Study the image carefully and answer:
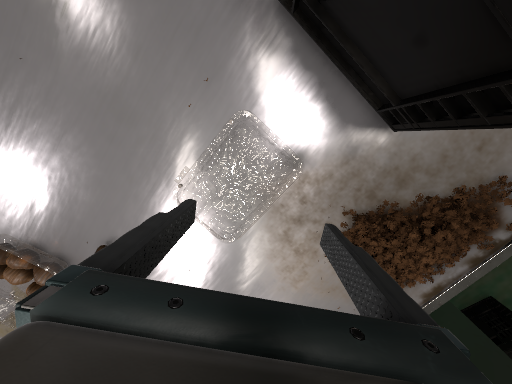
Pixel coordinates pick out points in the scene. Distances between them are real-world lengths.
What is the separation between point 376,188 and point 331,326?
0.317m

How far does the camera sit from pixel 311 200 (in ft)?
1.127

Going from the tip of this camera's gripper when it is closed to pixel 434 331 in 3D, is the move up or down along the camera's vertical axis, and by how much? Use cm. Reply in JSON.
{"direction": "down", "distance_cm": 1.8}

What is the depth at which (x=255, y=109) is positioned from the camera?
1.025ft

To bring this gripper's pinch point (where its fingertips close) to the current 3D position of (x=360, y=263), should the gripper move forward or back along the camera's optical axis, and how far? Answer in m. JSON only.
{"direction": "back", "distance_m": 0.071}

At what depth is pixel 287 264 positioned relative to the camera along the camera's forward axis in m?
0.380

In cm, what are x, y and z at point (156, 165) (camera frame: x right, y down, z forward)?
(-17.0, -4.5, 34.9)

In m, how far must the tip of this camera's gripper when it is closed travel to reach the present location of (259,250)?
0.188

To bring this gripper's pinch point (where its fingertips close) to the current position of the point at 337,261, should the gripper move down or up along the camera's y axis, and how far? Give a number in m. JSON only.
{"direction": "down", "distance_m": 0.024}

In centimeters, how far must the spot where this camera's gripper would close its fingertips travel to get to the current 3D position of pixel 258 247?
18.4

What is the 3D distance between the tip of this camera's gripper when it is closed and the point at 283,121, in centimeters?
18.0

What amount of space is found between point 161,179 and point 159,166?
0.023 metres

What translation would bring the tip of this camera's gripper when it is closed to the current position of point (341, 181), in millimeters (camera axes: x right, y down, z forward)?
(135, -48, 125)

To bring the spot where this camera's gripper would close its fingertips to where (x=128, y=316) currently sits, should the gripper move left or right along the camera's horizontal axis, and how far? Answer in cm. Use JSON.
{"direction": "left", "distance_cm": 3.9}

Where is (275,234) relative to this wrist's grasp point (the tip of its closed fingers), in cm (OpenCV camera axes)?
(3.2, 4.5, 16.0)

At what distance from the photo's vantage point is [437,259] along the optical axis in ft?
1.144

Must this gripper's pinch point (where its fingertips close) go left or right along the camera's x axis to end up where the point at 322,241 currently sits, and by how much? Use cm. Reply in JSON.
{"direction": "right", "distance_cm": 6.2}

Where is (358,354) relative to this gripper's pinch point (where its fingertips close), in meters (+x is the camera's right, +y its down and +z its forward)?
(0.026, 0.015, -0.148)

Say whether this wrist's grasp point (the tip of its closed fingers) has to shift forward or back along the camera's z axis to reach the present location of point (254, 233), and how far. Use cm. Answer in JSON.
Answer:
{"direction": "forward", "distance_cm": 16.3}

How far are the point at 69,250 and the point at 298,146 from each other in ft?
1.610
